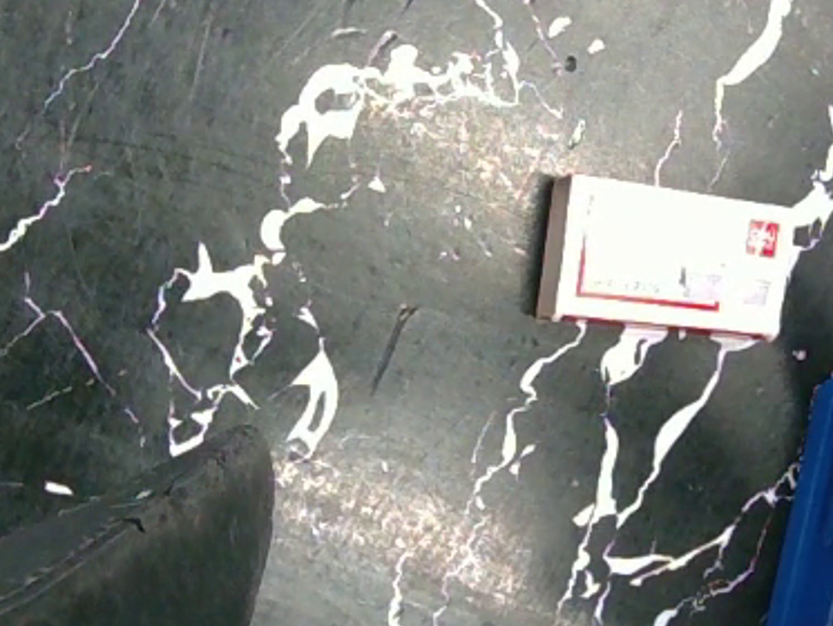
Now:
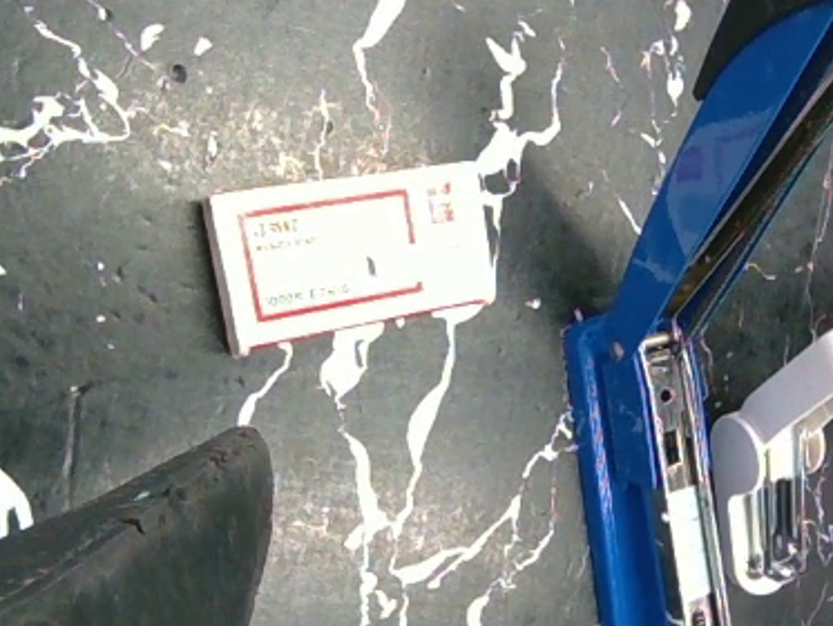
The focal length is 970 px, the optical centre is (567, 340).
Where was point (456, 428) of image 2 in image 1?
[698, 445]
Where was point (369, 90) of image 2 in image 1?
[719, 122]
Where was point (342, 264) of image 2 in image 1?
[659, 267]
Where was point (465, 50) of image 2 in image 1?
[808, 110]
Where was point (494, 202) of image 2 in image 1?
[794, 252]
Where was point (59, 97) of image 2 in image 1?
[472, 57]
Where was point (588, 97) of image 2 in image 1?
out of view
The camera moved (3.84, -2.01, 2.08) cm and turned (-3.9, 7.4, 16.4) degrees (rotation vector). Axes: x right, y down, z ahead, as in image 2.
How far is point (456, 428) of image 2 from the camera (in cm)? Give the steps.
Match in image 1: (698, 445)
Lens distortion: small
With the camera's turn undone = (698, 445) rotated by (3.9, -7.4, -16.4) degrees = (588, 356)
Disparity in x = 588 − 456 = 132 px
Pixels from centre = 588 − 567 = 21 px
Depth = (focal length × move right − pixels from centre × move ahead) / disparity = (970 × 3.84 − 21 × 2.08) / 132 = (3724.8 − 43.68) / 132 = 3681.12 / 132 = 27.9 cm
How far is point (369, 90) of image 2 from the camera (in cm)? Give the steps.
Match in image 1: (719, 122)
Lens distortion: small
With the camera's turn undone = (719, 122) rotated by (3.9, -7.4, -16.4) degrees = (518, 37)
Disparity in x = 518 − 369 = 149 px
Pixels from centre = 518 − 567 = -49 px
Depth = (focal length × move right − pixels from centre × move ahead) / disparity = (970 × 3.84 − (-49) × 2.08) / 149 = (3724.8 − (-101.92)) / 149 = 3826.72 / 149 = 25.7 cm
